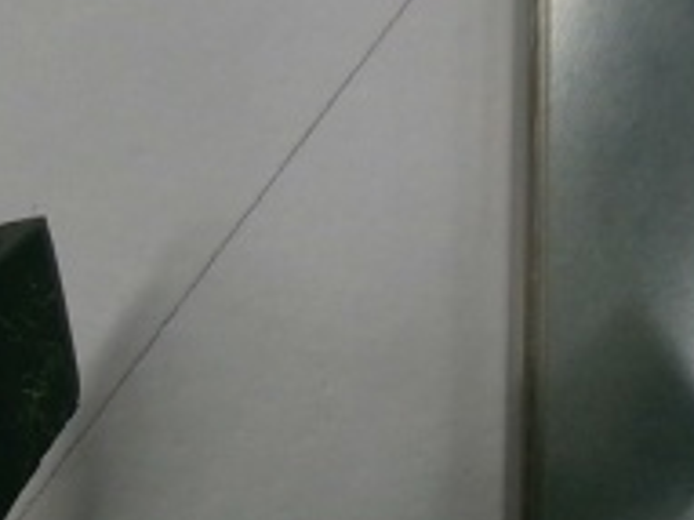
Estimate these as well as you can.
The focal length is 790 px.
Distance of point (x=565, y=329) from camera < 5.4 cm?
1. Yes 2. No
2.
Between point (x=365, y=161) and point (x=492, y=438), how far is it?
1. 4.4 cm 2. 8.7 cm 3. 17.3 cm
1.
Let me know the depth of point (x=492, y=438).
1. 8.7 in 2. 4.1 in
2.
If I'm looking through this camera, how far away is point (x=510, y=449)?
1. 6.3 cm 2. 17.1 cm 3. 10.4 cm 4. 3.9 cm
3.
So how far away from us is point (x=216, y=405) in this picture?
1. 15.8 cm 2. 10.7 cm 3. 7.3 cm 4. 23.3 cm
2.
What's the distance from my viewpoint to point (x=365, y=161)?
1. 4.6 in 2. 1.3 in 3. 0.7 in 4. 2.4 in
1.
